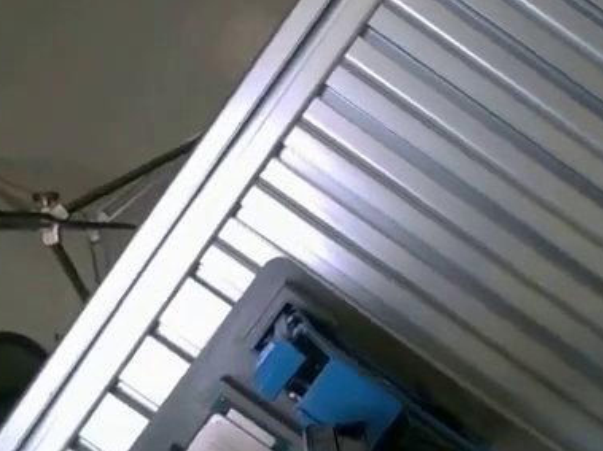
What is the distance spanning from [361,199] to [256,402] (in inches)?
4.83

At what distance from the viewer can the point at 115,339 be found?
338 millimetres

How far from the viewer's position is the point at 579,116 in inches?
13.73

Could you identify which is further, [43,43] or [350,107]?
[43,43]

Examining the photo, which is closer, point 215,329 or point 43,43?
point 215,329

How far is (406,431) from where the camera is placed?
201mm

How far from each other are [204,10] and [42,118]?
1.165 feet

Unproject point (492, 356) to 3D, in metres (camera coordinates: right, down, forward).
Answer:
(0.103, 0.071, 0.341)

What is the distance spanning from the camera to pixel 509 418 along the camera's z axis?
13.36 inches

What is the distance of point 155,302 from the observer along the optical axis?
34.0 centimetres

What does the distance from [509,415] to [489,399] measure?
0.01 metres

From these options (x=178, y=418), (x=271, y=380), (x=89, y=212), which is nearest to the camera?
(x=271, y=380)

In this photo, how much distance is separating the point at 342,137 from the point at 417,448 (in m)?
0.19

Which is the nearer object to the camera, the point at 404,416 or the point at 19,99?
the point at 404,416

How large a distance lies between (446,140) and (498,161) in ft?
0.10

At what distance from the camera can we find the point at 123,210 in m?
1.12

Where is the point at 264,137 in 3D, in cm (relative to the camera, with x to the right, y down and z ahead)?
(-2.0, -4.8, 34.4)

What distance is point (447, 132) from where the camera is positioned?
0.35 meters

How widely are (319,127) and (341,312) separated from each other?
101 mm

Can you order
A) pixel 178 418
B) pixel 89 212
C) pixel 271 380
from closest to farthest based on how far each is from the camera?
pixel 271 380 → pixel 178 418 → pixel 89 212

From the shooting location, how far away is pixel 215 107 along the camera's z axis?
1.15 m

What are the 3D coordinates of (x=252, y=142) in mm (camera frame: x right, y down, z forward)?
(-27, -45, 344)

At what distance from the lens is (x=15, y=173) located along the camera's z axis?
1.13 meters
